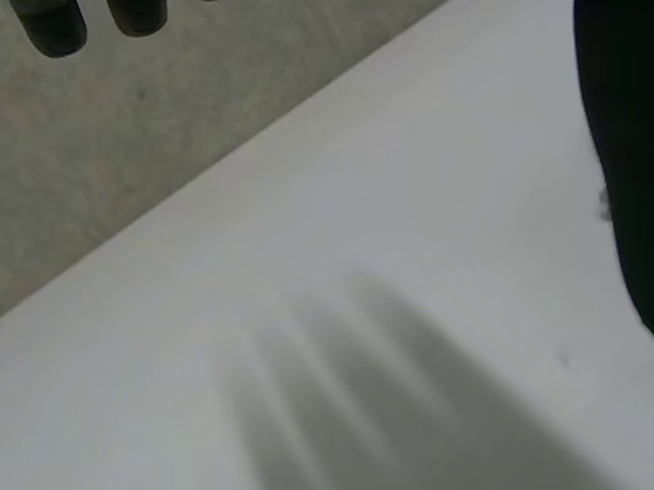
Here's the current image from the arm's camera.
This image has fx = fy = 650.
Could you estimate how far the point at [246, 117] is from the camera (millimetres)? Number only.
684
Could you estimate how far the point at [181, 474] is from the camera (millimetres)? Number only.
280
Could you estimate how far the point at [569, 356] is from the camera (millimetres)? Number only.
216
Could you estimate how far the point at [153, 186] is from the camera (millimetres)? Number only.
673
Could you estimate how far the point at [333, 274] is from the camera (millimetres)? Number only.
346
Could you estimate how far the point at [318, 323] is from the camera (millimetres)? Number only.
316
